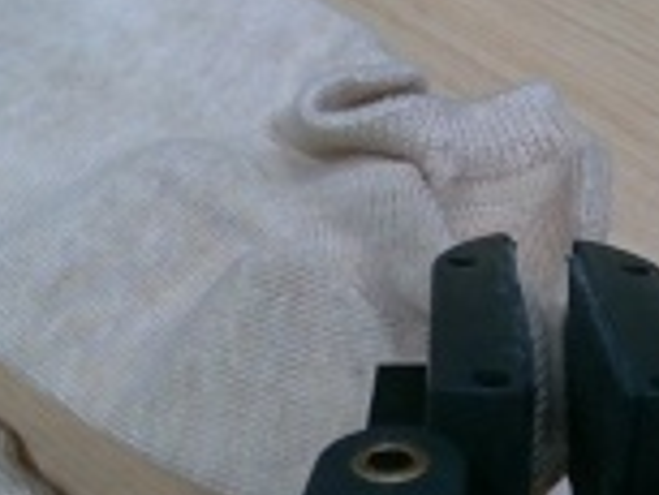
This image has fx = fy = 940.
**Question:** From the camera's point of view, which is nearer: the point at (183,376) or the point at (183,6)? Answer in JSON.
**Answer:** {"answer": "point at (183,376)"}

**Question:** The point at (183,6) from the point at (183,376), distance? Report lengths in mm. Answer in JSON.
**Answer:** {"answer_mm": 71}

**Question:** How far away does the point at (10,217) sit from the point where this was shot? Report lengths in mm. Answer in JSON.
**Answer:** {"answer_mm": 125}

**Question:** Verify: the point at (652,484) has smaller depth from the camera than the point at (342,109). Answer in JSON.
**Answer:** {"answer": true}

**Question:** From this vantage point, how far off is the point at (458,225)? Report lengths in mm. Answer in JSON.
**Answer:** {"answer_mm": 116}

**Question:** How far is the point at (316,415) from where the picture was taken? Report lengths in mm. Answer in JSON.
**Answer:** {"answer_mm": 102}

